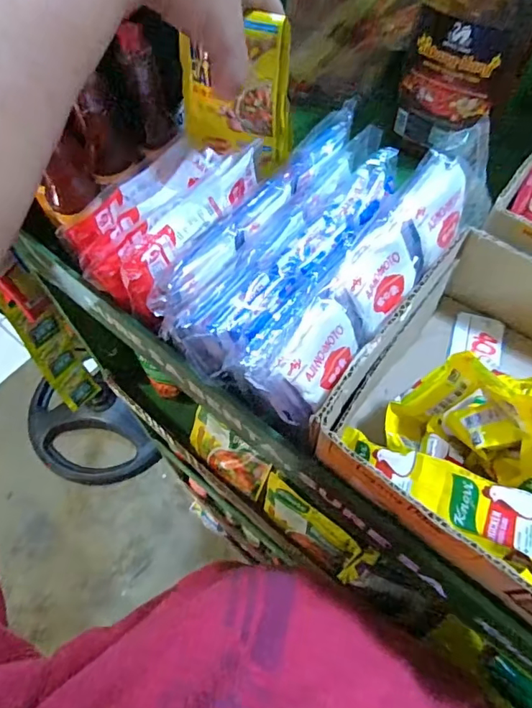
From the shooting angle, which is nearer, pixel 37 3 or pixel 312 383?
pixel 37 3

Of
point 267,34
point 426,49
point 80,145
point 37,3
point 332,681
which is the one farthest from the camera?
point 426,49

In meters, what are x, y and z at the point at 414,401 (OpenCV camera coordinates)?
(0.091, 0.029, 0.298)

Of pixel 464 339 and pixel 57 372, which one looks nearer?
pixel 464 339

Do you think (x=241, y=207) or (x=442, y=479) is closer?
(x=442, y=479)

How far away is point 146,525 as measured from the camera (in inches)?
55.61

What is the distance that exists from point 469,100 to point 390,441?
0.970 ft

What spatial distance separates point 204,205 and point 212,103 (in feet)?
0.250

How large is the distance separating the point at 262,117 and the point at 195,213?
0.274 feet

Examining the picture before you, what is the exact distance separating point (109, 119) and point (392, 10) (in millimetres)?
272

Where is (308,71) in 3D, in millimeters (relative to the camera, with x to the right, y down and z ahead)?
(43, -287, 493)

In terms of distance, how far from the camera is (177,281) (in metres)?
0.304

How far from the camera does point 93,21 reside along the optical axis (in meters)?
0.216

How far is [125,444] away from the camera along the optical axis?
145.5cm

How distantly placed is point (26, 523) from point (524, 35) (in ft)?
5.312

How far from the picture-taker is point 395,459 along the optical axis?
28.1 cm

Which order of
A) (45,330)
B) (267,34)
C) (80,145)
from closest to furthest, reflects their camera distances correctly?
1. (267,34)
2. (80,145)
3. (45,330)

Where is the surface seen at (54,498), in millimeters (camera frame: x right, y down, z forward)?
(-649, 444, 1487)

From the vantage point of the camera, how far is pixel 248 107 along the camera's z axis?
13.08 inches

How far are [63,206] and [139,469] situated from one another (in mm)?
1222

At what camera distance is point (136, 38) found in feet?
1.058

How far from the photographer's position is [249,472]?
55.6 centimetres

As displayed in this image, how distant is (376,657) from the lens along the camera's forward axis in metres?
0.283
